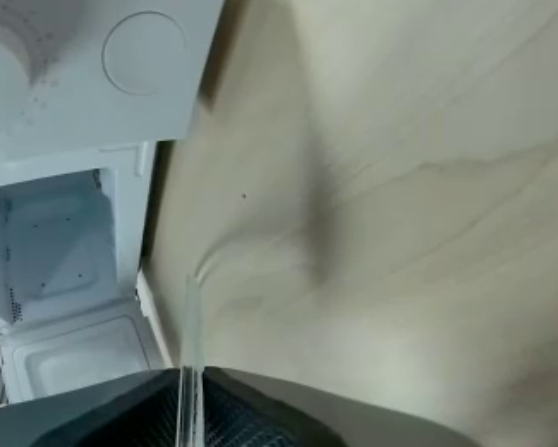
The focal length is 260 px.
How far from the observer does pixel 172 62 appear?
0.329 feet

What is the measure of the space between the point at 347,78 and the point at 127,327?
42.9 cm

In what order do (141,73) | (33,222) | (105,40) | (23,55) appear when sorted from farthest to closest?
(33,222), (141,73), (105,40), (23,55)

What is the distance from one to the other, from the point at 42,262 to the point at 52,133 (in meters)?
0.403

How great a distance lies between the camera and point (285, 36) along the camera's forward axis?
0.318 ft

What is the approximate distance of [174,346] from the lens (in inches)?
11.74

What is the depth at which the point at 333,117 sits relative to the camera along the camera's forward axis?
93 mm

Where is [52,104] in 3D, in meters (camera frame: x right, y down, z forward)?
(-0.088, -0.053, 0.074)

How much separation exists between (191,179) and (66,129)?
0.097 m

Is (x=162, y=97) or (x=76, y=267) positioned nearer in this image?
(x=162, y=97)

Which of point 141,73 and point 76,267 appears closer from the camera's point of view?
point 141,73

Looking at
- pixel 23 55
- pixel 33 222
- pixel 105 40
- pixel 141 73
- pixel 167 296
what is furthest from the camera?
pixel 33 222

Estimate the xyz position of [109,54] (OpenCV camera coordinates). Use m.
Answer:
(-0.061, -0.069, 0.077)

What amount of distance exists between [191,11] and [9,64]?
0.239 feet

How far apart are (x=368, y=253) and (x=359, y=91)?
0.054 m

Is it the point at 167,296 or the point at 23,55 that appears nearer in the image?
the point at 23,55

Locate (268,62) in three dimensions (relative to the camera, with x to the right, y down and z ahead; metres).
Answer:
(-0.001, -0.070, 0.107)

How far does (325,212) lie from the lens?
105 millimetres

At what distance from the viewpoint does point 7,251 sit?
0.920ft

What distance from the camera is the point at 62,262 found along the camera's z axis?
34.5cm

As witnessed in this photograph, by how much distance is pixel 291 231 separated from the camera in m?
0.120

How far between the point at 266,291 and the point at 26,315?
397mm

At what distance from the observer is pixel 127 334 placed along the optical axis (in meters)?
0.341
